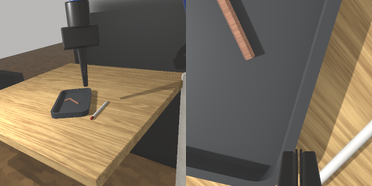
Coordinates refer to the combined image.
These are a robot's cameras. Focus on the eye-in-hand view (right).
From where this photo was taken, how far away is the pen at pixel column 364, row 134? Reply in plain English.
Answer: Depth: 19.8 cm.
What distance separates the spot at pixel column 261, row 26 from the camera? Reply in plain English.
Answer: Its depth is about 18.3 cm.
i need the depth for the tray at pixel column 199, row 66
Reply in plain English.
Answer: Roughly 19.4 cm.
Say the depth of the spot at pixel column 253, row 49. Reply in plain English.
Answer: I'd say 18.8 cm.
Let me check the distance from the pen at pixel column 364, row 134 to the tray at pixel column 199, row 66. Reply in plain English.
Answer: Approximately 11.4 cm.
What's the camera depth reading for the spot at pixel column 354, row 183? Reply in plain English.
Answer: Its depth is about 22.1 cm.
